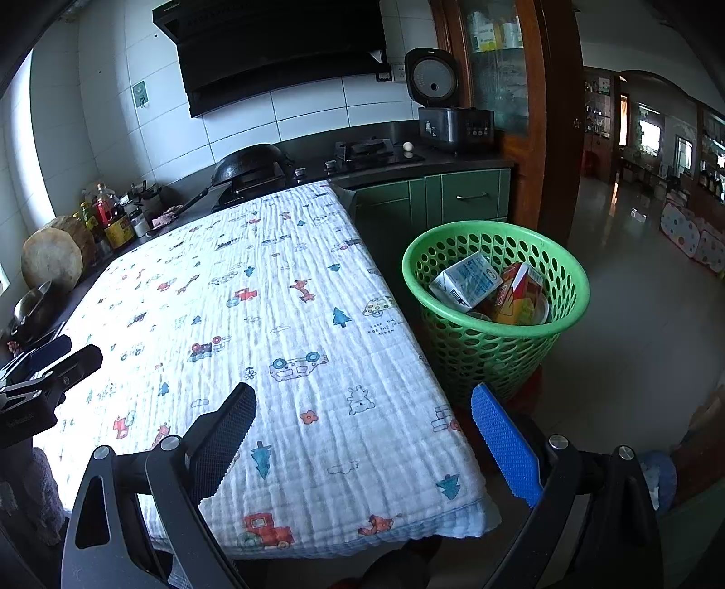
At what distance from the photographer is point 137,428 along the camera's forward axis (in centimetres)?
19.9

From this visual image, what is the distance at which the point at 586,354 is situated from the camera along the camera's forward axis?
100.6 cm

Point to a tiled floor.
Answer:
(635, 295)

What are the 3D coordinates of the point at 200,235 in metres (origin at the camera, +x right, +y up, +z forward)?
(-0.385, 0.174, 0.570)

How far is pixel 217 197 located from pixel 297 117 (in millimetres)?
523

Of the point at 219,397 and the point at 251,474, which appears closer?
the point at 251,474

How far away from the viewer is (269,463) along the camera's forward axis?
0.573 feet

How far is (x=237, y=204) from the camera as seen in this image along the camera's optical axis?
2.516 feet

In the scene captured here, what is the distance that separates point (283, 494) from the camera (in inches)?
6.13

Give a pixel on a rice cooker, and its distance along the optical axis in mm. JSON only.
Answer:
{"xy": [449, 113], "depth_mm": 808}

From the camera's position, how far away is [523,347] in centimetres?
29.0

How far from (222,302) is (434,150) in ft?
3.324

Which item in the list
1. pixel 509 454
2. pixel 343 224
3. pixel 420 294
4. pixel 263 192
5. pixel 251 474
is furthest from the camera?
pixel 263 192

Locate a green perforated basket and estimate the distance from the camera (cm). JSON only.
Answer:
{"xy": [496, 295], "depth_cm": 39.4}

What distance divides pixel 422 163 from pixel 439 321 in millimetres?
710

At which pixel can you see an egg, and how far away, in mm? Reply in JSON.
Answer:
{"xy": [408, 147], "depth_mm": 959}

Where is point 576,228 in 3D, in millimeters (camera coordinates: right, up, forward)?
(1925, 718, 1880)

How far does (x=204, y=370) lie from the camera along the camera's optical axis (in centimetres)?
25.1

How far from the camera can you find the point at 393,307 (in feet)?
0.941

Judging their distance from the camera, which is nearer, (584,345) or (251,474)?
(251,474)

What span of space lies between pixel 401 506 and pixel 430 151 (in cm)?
115.3
